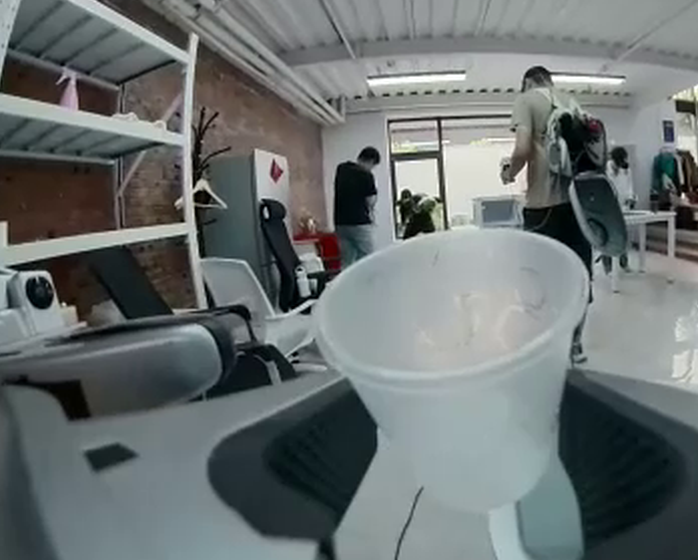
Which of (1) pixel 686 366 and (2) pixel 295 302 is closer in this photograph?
(1) pixel 686 366

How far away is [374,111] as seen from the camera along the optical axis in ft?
14.979

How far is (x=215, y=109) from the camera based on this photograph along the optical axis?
2638 millimetres

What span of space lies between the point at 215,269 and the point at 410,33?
3006 mm

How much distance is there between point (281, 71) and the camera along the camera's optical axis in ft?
9.604

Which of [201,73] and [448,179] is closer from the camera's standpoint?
[201,73]

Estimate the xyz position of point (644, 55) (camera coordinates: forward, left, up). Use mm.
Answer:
(1842, -3478, 2787)

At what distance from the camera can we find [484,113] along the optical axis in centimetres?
399.6

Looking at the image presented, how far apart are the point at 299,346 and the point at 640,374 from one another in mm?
1981

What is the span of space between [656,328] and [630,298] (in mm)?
712

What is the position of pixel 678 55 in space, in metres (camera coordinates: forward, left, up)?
(1.618, -4.078, 2.900)

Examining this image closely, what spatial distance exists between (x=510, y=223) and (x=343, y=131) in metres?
3.666

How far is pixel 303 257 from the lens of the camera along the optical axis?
249.3 cm

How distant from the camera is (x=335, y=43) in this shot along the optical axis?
293.9 cm

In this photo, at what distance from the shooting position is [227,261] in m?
1.576

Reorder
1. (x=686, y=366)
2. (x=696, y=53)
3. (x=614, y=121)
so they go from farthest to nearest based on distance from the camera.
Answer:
(x=614, y=121) > (x=696, y=53) > (x=686, y=366)

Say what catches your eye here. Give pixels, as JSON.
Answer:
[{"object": "clear plastic cup", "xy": [460, 360]}]

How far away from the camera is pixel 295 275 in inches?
93.17
